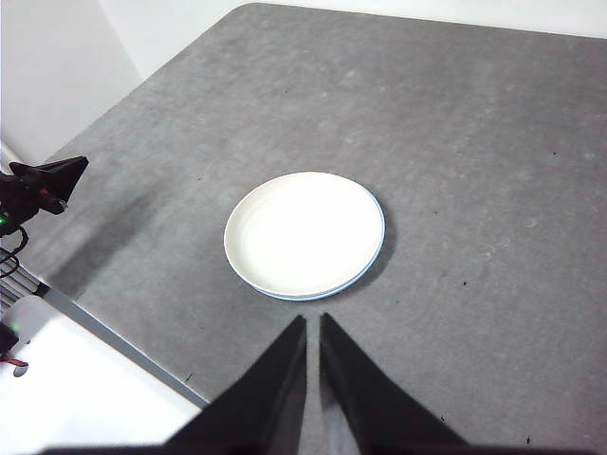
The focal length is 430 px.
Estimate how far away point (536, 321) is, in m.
0.444
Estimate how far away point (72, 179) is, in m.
0.590
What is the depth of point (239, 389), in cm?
8.2
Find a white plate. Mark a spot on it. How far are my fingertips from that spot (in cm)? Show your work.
Where the fingertips would meet: at (314, 328), depth ≈ 12.3 cm
White plate: at (304, 234), depth ≈ 56.5 cm
Forward = object depth - fingertip depth = 56.5 - 12.3 = 44.2 cm
Right of the fingertips ≈ -0.9 cm
Down from the fingertips ≈ -1.8 cm
Total distance = √(forward² + right² + down²) = √(44.2² + (-0.9)² + (-1.8)²) = 44.2 cm
